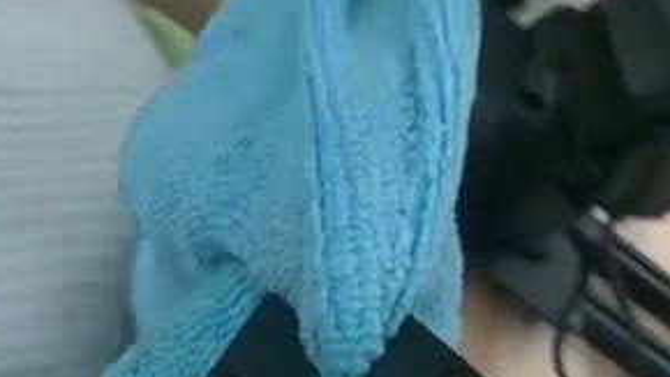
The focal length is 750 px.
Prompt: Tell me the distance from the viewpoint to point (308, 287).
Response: about 8.7 cm

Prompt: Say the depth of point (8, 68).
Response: about 22.5 cm

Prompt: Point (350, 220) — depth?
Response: about 8.9 cm

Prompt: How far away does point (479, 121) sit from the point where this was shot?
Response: about 45.8 cm

